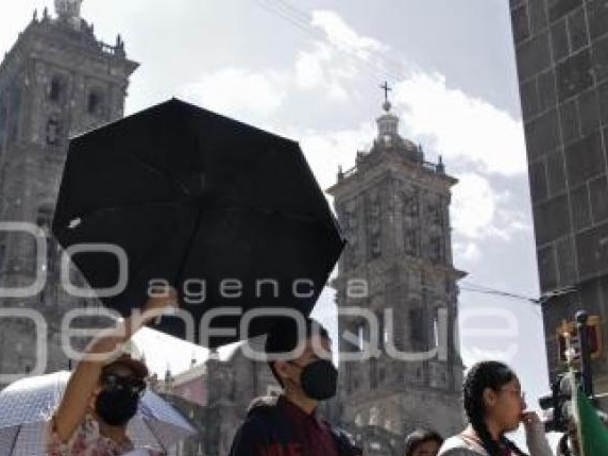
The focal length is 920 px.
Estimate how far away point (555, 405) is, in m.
5.05
